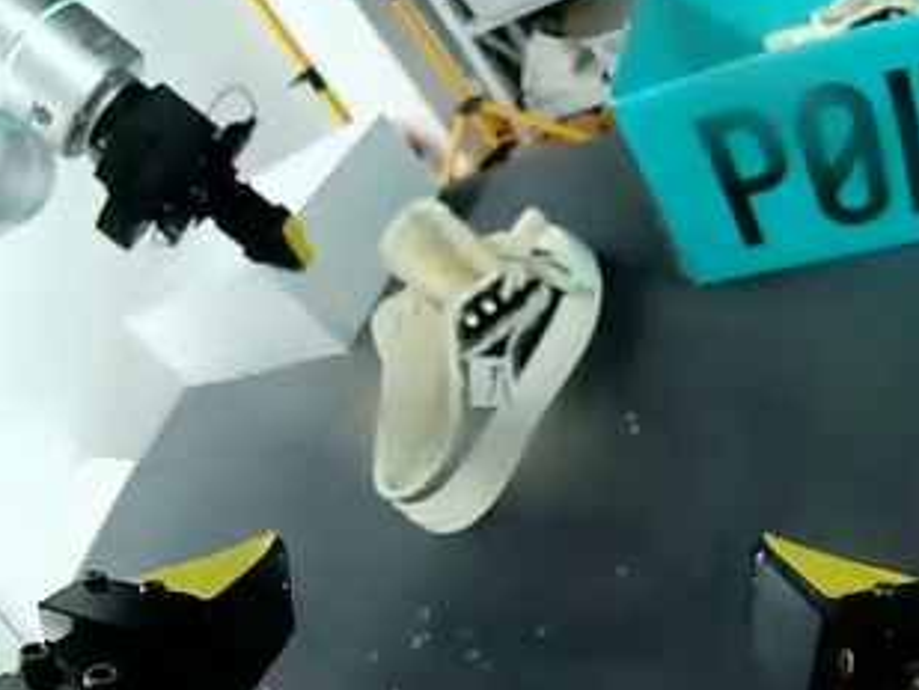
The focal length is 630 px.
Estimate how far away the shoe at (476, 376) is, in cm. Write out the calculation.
Real size ~ 21.1 cm
Opposite edges: (454, 533), (497, 233)
Apparent size = sqrt((497 - 454)**2 + (533 - 233)**2) = 303 px
Depth = focal length * real size / apparent size = 630 * 21.1 / 303 = 43.9 cm
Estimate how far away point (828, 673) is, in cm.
7.3
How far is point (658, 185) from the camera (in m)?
0.393
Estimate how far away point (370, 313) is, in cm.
68.5
